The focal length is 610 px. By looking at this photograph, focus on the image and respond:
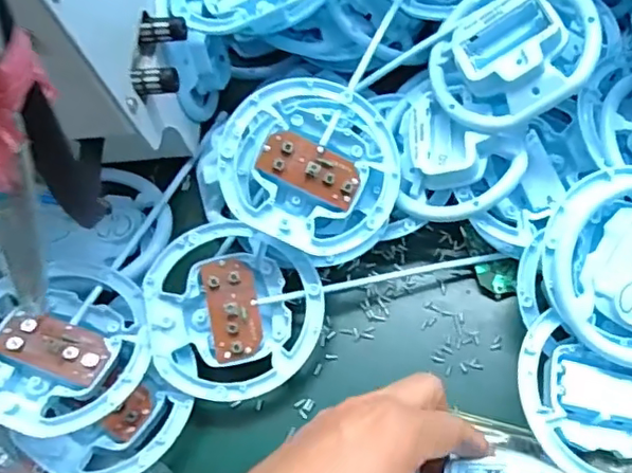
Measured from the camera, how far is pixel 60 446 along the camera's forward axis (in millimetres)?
379

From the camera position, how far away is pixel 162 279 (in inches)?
15.25

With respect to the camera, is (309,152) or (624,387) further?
(309,152)

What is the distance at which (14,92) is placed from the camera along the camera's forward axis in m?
0.186

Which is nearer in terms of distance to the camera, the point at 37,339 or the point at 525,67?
the point at 525,67

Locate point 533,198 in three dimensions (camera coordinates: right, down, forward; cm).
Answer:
(14.1, -2.5, 37.8)

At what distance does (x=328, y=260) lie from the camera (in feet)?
1.287

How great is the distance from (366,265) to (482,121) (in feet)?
0.397

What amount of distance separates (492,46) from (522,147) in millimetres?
63

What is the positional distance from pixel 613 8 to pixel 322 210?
0.825ft

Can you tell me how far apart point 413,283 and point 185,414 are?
0.158 meters

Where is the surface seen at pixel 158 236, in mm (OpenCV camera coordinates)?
(-101, 0, 431)

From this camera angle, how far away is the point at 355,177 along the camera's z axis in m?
0.377

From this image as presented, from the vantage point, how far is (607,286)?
31.7cm

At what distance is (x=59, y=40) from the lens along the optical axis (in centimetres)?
31.0

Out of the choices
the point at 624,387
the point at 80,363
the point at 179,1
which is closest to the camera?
the point at 624,387

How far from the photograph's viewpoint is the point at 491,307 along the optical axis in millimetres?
381

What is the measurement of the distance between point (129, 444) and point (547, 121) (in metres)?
0.321

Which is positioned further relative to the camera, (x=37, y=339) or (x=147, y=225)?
(x=147, y=225)

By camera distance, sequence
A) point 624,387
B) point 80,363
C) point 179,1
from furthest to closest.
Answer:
point 179,1
point 80,363
point 624,387

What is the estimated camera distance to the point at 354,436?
24.1cm

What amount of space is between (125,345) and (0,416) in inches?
2.71

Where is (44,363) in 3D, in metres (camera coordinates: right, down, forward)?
(-0.146, 0.070, 0.368)
